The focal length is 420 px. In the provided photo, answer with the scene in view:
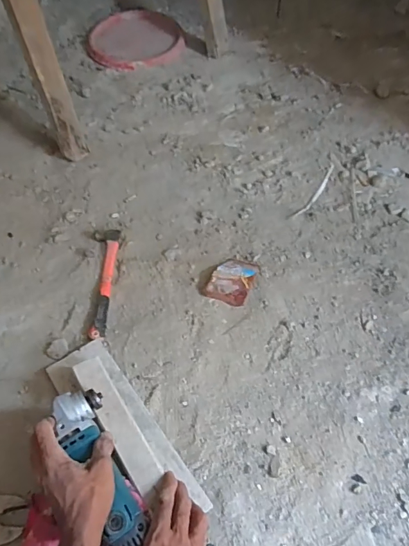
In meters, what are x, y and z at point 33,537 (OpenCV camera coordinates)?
(-0.209, 0.323, 0.480)

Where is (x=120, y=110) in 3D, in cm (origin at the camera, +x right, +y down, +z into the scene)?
(-22.5, -43.0, 114.8)

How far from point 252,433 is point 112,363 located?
241 millimetres

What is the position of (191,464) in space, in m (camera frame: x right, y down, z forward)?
(-0.019, 0.269, 0.569)

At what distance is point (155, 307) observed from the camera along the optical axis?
0.738m

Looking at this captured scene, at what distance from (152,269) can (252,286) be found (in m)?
0.191

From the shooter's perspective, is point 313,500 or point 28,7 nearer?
point 313,500

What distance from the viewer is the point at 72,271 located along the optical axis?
0.797 meters

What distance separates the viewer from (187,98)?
118.0 cm

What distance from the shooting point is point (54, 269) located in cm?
80.8

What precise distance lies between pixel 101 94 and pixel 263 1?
58.3cm

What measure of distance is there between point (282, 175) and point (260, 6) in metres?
0.705

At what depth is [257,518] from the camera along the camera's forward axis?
528 millimetres

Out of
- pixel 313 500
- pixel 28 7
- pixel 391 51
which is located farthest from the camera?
pixel 391 51

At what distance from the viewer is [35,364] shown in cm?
67.1

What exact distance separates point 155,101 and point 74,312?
0.687m

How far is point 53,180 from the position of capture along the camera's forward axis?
98.9cm

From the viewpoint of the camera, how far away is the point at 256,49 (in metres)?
1.336

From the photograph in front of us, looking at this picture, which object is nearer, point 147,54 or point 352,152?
point 352,152

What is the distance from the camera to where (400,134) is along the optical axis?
3.397ft

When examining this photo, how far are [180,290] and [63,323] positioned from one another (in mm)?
215

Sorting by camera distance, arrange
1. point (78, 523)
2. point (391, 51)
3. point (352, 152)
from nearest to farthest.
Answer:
point (78, 523) → point (352, 152) → point (391, 51)

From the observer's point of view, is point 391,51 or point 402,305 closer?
point 402,305
